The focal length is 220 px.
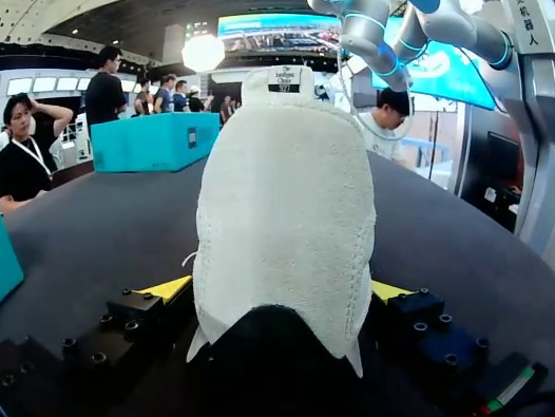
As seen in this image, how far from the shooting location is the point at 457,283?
0.484 ft

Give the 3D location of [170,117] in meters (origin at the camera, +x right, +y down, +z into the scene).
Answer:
(-0.240, -0.200, 0.428)

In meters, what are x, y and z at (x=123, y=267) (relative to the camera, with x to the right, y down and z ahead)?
(-0.138, 0.056, 0.163)

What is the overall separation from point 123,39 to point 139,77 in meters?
1.45

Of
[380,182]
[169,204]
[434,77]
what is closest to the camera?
[169,204]

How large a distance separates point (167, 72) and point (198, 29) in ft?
5.29

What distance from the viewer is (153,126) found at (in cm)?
43.5

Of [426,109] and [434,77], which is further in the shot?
[426,109]

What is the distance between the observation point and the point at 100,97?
3.689 feet

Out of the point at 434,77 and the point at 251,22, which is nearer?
the point at 434,77

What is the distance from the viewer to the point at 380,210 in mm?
306

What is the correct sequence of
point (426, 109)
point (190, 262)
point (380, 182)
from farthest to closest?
1. point (426, 109)
2. point (380, 182)
3. point (190, 262)

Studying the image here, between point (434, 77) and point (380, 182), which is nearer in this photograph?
point (380, 182)

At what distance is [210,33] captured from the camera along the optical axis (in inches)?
184.95

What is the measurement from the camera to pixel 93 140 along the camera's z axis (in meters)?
0.45

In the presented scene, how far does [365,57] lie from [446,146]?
2.38 metres

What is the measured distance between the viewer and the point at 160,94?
2.59 meters

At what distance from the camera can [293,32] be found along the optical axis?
4825 mm

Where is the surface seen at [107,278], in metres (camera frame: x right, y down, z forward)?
(-0.146, 0.063, 0.145)

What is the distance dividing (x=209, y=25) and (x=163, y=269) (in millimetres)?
7049

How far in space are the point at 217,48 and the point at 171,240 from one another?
17.136ft

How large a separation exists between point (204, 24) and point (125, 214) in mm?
6965

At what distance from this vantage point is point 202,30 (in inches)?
180.76
